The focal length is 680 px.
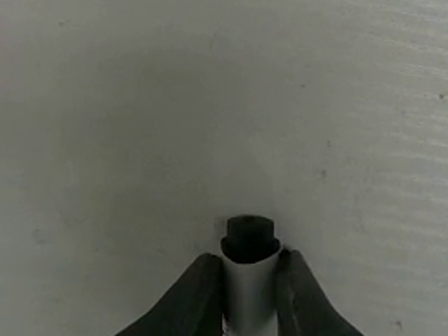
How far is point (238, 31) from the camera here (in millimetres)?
136

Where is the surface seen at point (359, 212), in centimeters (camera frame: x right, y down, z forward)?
(2.9, 0.9, 14.2)

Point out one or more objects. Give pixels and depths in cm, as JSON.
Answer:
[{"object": "black cap", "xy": [250, 240], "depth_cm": 14.2}]

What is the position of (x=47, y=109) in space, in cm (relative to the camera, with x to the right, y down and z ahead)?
(-3.7, -1.2, 14.8)

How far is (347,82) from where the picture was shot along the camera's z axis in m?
0.14

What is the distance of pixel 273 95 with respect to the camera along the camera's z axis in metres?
0.14

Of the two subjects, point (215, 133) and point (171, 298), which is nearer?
point (171, 298)

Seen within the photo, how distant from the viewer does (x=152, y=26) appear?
13.9cm

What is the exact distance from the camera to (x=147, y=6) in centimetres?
13.8

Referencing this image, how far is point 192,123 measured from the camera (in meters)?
0.14

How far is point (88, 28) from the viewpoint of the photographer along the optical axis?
14.1 centimetres

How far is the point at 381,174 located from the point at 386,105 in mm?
14

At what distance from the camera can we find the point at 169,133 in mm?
145

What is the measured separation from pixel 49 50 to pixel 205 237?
0.05 metres

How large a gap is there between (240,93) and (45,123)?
0.140ft

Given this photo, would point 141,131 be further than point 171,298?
Yes
